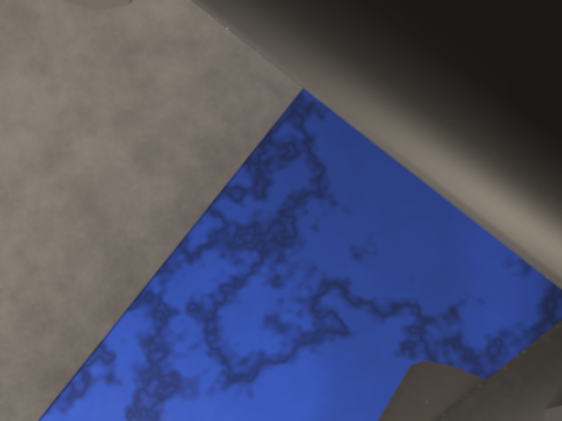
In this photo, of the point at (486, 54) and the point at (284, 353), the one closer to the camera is the point at (486, 54).
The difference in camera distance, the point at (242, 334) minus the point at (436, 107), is 63.7 centimetres.
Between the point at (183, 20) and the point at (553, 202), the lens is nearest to the point at (553, 202).
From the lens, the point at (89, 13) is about 205.0 centimetres away.
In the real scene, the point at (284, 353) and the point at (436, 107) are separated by 64.4 centimetres, point to point.
